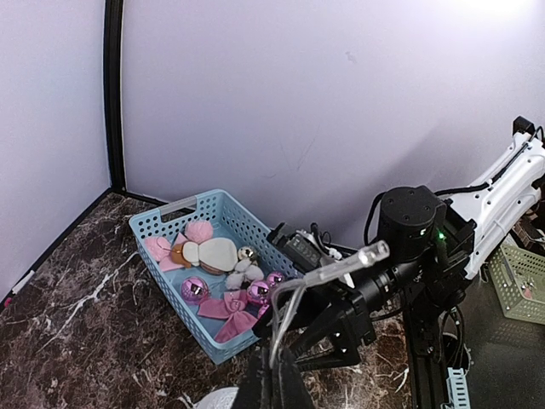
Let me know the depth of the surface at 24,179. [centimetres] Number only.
40.2
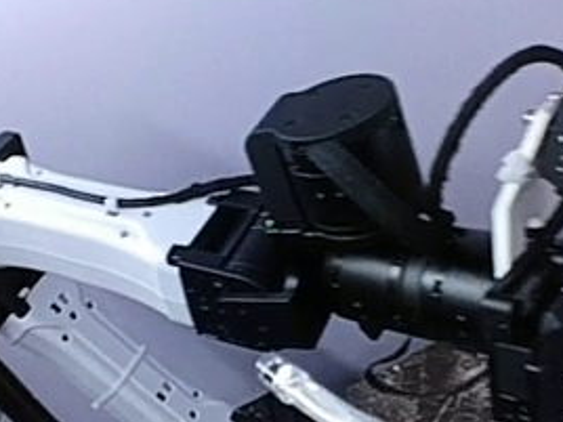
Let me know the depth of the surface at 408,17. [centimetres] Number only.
65.4
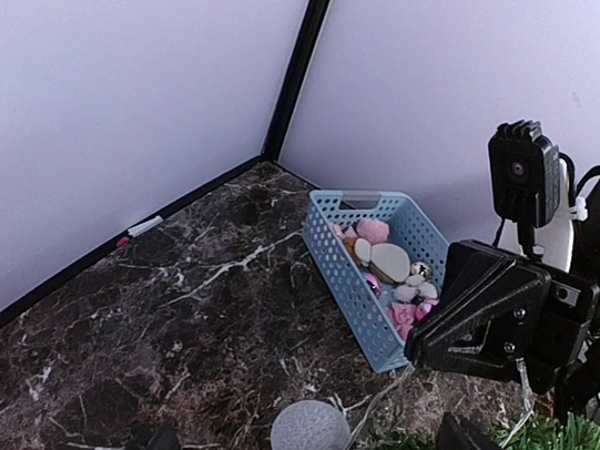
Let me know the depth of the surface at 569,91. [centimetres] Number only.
51.5
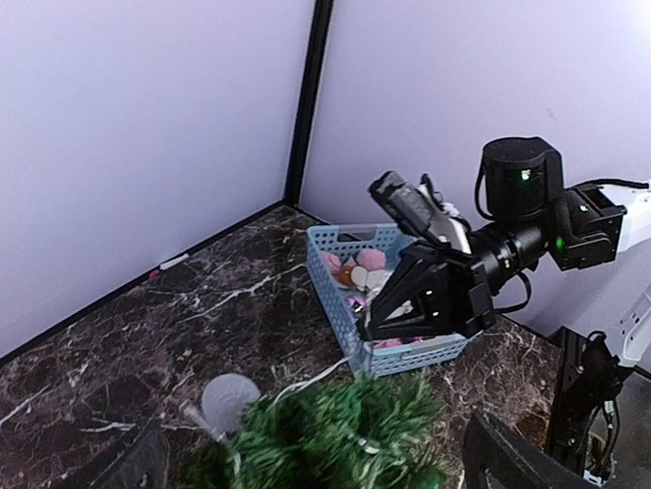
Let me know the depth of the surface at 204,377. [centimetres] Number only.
48.2
